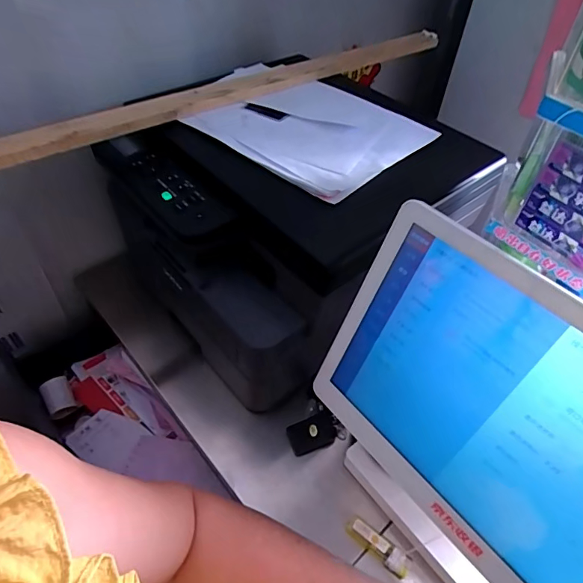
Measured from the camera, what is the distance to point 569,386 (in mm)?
283

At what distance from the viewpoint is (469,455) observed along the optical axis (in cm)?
34.2

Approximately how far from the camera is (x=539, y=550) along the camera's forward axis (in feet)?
1.034

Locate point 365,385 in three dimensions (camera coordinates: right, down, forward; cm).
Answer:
(7.1, 9.0, 41.0)

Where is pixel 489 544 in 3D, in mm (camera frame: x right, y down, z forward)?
(158, 202, 341)

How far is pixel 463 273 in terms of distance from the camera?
12.65 inches

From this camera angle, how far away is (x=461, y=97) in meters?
0.799

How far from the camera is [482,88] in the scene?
2.574 ft

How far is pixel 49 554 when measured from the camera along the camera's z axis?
0.154 metres

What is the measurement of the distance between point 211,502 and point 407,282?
23.7 cm

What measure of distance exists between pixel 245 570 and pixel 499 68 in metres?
0.851

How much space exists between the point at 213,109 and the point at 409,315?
0.334 m

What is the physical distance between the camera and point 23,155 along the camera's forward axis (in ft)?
1.442

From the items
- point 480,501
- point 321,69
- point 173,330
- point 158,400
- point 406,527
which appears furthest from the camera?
point 173,330

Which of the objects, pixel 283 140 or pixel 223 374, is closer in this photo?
pixel 283 140

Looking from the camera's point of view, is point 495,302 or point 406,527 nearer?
point 495,302

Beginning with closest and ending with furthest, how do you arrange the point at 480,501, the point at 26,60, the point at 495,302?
the point at 495,302 → the point at 480,501 → the point at 26,60

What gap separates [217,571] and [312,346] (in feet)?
0.767

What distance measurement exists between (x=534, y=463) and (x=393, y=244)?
0.631 feet

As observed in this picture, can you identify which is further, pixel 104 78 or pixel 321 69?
pixel 104 78

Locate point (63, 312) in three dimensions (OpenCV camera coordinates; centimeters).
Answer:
(-38.3, 3.4, 71.5)

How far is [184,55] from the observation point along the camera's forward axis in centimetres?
64.3

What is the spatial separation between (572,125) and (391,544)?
1.411ft
